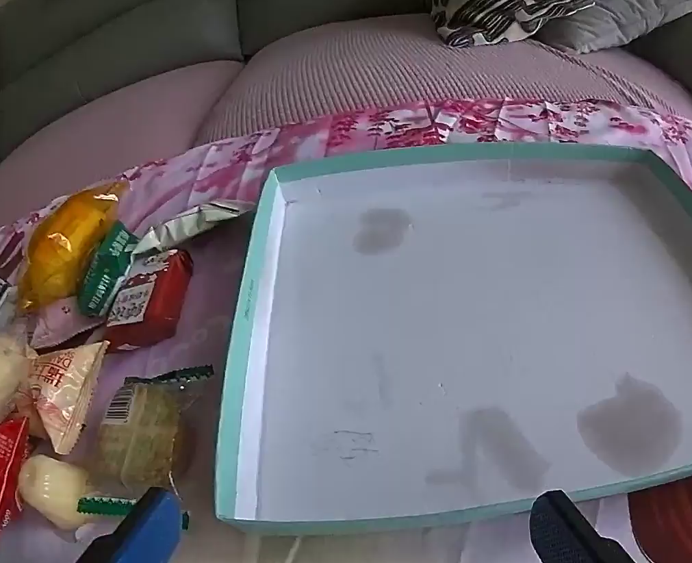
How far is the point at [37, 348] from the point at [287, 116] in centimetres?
about 34.5 cm

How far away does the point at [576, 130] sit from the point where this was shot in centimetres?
about 34.3 cm

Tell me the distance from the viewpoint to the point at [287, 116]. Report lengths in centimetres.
about 45.1 cm

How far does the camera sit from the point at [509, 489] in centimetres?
about 14.3 cm

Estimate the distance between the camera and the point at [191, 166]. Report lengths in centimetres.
about 38.6 cm

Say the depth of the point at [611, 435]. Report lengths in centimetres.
about 14.8 cm

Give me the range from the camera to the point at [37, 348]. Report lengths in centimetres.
about 24.7 cm

